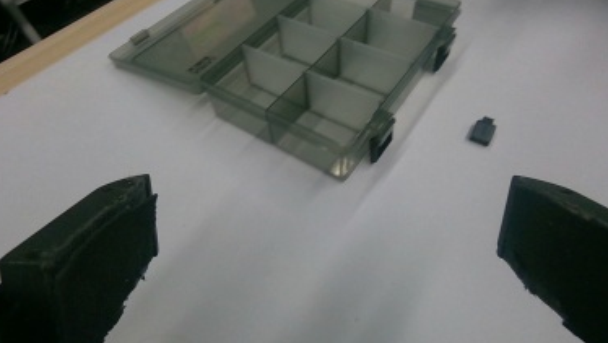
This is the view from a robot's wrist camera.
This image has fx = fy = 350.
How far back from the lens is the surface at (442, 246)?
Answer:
The surface at (442, 246) appears at a camera distance of 22 cm.
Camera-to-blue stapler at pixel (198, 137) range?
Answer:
There isn't a blue stapler in this view.
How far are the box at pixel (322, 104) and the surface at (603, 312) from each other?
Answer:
The Euclidean distance from the box at pixel (322, 104) to the surface at (603, 312) measures 23 cm.
